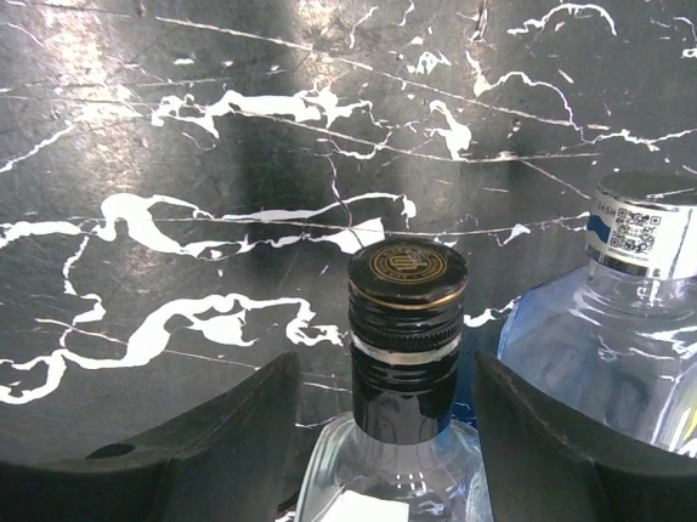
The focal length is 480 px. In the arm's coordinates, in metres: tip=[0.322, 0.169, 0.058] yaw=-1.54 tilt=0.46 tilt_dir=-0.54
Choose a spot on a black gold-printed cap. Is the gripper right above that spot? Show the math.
Black gold-printed cap: at (406, 279)
Going straight down, the gripper lands at: (384, 359)
Offset right in the picture ≈ -0.002 m
Offset up in the picture ≈ 0.040 m
Picture right, in the arm's axes = (cos(yaw), sin(yaw)) = (cos(-1.54), sin(-1.54)) = (0.031, -1.000)
Picture up, in the arm's axes = (-sin(yaw), cos(yaw)) = (1.000, 0.031)
Move = offset right · picture right + offset up · picture up = -0.002 · (0.031, -1.000) + 0.040 · (1.000, 0.031) = (0.040, 0.003) m
New position = tip + move = (0.322, 0.169) + (0.040, 0.003) = (0.362, 0.172) m
Length of the move = √(0.040² + 0.003²) = 0.040 m
Lined up (within 0.02 m)? 0.040 ≥ 0.02, so no
